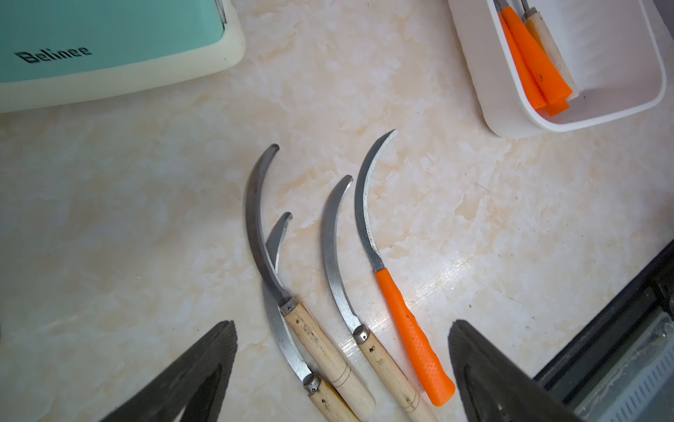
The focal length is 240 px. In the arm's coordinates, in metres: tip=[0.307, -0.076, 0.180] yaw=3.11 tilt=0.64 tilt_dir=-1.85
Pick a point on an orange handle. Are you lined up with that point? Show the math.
Orange handle: pixel (411, 329)
Spot straight below the gripper: (312, 274)
Gap right in the picture: about 0.109 m
Gap up in the picture: about -0.056 m
Picture right, in the arm's axes = (cos(yaw), sin(yaw)) = (cos(3.11), sin(3.11)) = (-1.000, 0.032)
Picture up, in the arm's axes = (-sin(yaw), cos(yaw)) = (-0.032, -1.000)
Move = gap right * picture right + gap up * picture up = 0.109 * (-1.000, 0.032) + (-0.056) * (-0.032, -1.000) = (-0.107, 0.059) m
Goal = tip + move = (0.307, -0.076) + (-0.107, 0.059) = (0.200, -0.017) m
Length of the move = sqrt((-0.107)^2 + 0.059^2) = 0.122 m
Lined up (within 0.02 m)? 0.122 >= 0.02, so no
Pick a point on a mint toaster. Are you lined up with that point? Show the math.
Mint toaster: pixel (109, 48)
Spot straight below the gripper: (312, 274)
Gap right in the picture: about -0.173 m
Gap up in the picture: about 0.181 m
Picture right, in the arm's axes = (cos(yaw), sin(yaw)) = (cos(3.11), sin(3.11)) = (-1.000, 0.032)
Picture up, in the arm's axes = (-sin(yaw), cos(yaw)) = (-0.032, -1.000)
Move = gap right * picture right + gap up * picture up = -0.173 * (-1.000, 0.032) + 0.181 * (-0.032, -1.000) = (0.167, -0.187) m
Goal = tip + move = (0.307, -0.076) + (0.167, -0.187) = (0.474, -0.263) m
Length of the move = sqrt(0.167^2 + (-0.187)^2) = 0.251 m
Lined up (within 0.02 m)? 0.251 >= 0.02, so no
